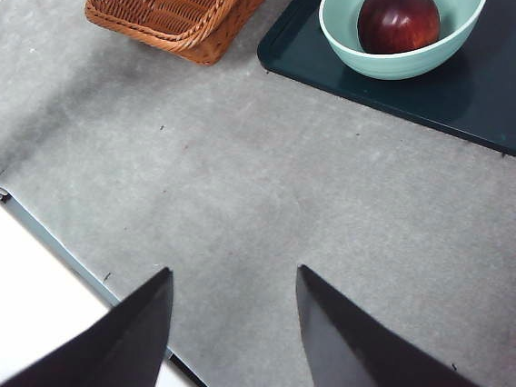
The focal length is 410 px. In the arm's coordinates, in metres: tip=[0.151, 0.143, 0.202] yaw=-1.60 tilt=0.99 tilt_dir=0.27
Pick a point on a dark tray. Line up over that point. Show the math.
Dark tray: at (464, 99)
Spot straight below the gripper: (343, 366)
Gap right in the image ≈ 0.118 m
Gap up in the image ≈ 0.185 m
Image right, in the arm's axes = (cos(yaw), sin(yaw)) = (cos(-1.60), sin(-1.60)) = (-0.029, -1.000)
Image up, in the arm's axes = (-sin(yaw), cos(yaw)) = (1.000, -0.029)
Move = gap right × image right + gap up × image up = 0.118 × (-0.029, -1.000) + 0.185 × (1.000, -0.029) = (0.182, -0.123) m
New position = tip + move = (0.151, 0.143) + (0.182, -0.123) = (0.333, 0.020) m
Length of the move = √(0.182² + (-0.123)²) = 0.220 m
Lined up already (within 0.02 m)? 0.220 ≥ 0.02, so no
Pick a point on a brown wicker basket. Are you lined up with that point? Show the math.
Brown wicker basket: at (187, 11)
Spot straight below the gripper: (343, 366)
Gap right in the image ≈ -0.126 m
Gap up in the image ≈ 0.390 m
Image right, in the arm's axes = (cos(yaw), sin(yaw)) = (cos(-1.60), sin(-1.60)) = (-0.029, -1.000)
Image up, in the arm's axes = (-sin(yaw), cos(yaw)) = (1.000, -0.029)
Move = gap right × image right + gap up × image up = -0.126 × (-0.029, -1.000) + 0.390 × (1.000, -0.029) = (0.394, 0.115) m
New position = tip + move = (0.151, 0.143) + (0.394, 0.115) = (0.545, 0.258) m
Length of the move = √(0.394² + 0.115²) = 0.410 m
Lined up (within 0.02 m)? 0.410 ≥ 0.02, so no
